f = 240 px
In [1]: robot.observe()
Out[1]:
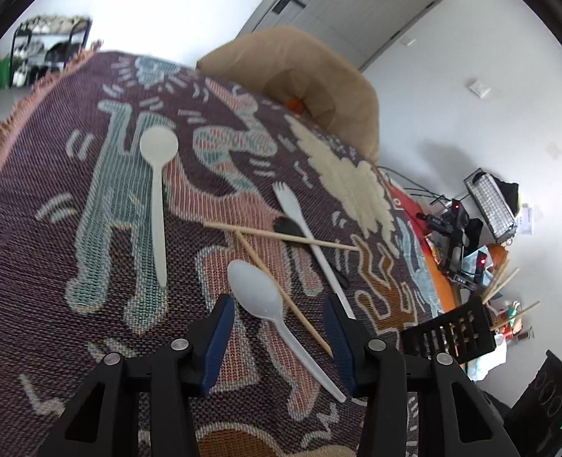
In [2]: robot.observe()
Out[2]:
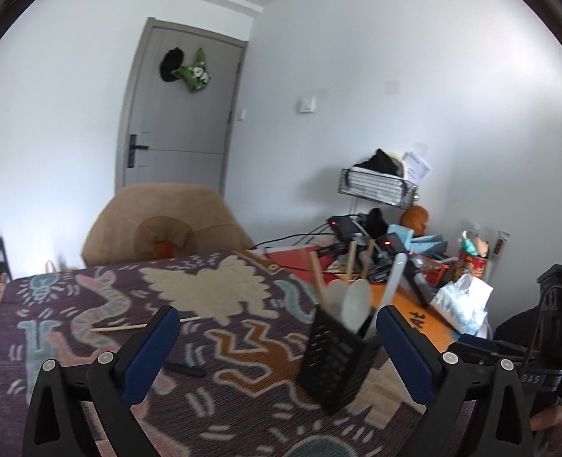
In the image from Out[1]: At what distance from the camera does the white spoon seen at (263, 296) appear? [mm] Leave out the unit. 170
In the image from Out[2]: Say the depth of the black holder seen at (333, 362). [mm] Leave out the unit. 208
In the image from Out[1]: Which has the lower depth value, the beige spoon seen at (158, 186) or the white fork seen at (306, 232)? beige spoon
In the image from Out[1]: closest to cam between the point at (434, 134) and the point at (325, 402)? point at (325, 402)
